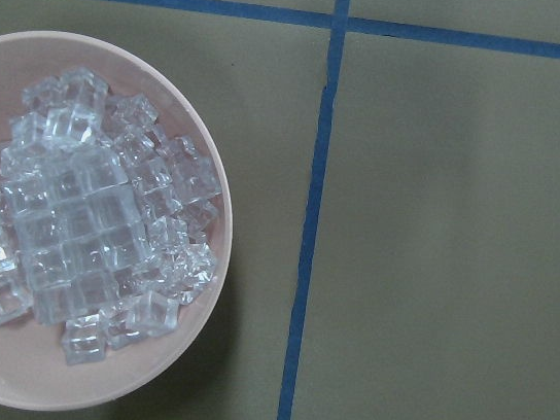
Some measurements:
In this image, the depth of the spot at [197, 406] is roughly 0.35 metres.
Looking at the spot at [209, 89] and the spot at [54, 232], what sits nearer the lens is the spot at [54, 232].
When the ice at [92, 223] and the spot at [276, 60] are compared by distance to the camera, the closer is the ice at [92, 223].
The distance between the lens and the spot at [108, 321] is 0.31 metres.
